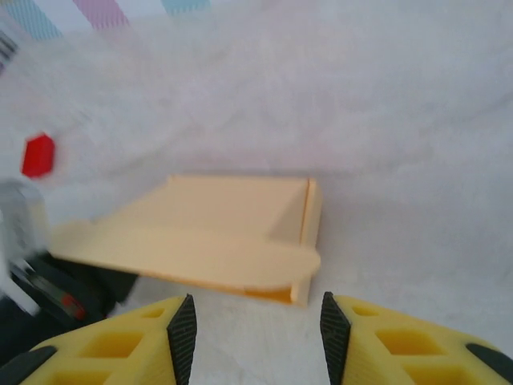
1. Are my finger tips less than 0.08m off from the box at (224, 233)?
No
